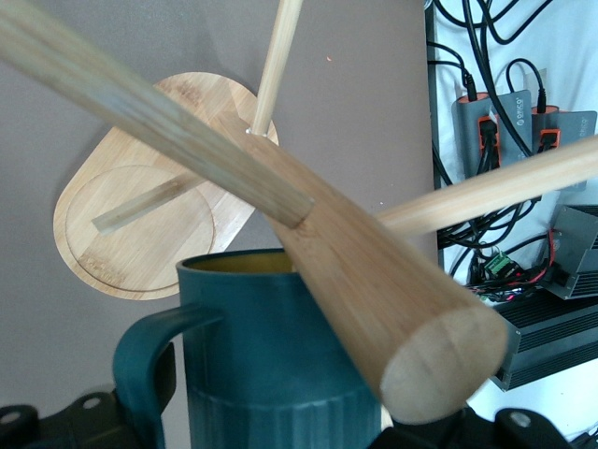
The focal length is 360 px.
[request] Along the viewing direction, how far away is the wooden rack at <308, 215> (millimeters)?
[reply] 88
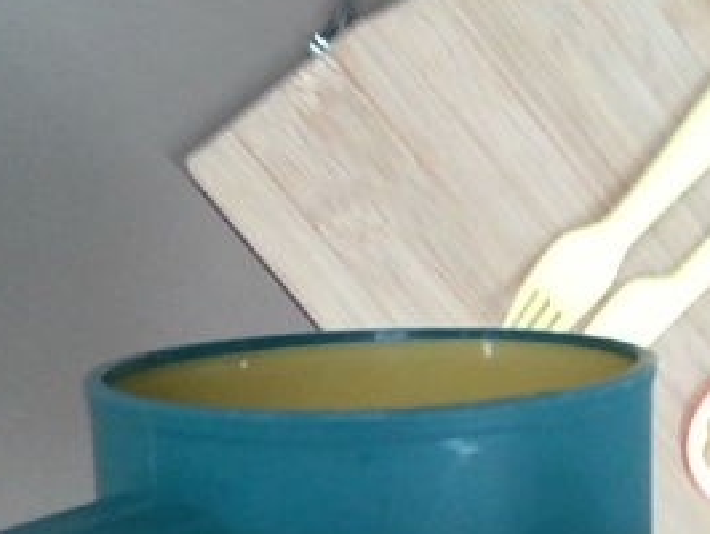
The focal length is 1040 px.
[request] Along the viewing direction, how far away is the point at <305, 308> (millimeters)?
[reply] 371
